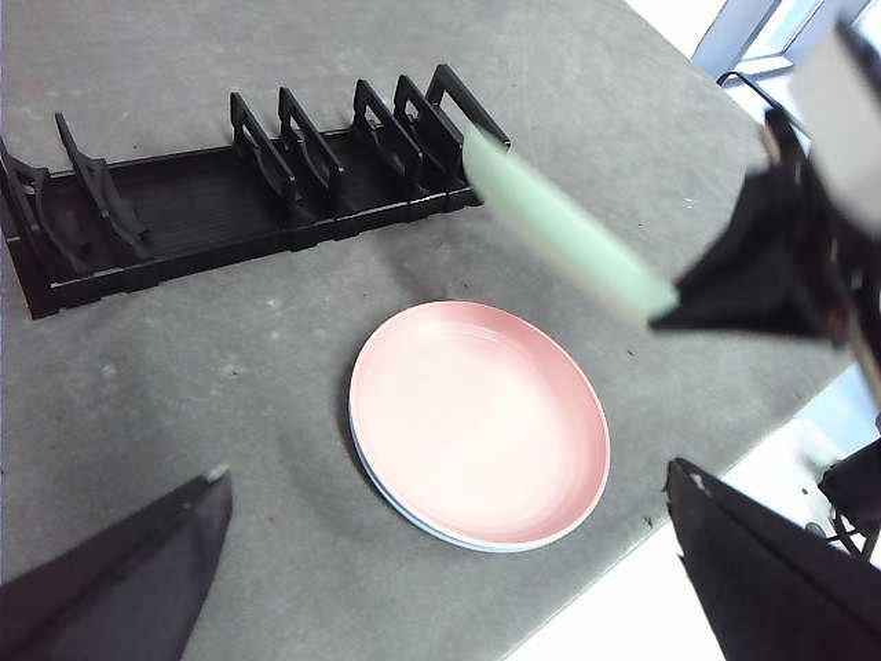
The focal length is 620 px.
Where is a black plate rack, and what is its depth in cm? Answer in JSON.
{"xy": [97, 230], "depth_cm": 46.5}
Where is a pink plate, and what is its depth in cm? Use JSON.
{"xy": [478, 420], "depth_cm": 48.7}
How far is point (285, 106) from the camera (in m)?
0.55
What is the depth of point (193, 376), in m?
0.44
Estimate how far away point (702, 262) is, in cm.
33.6
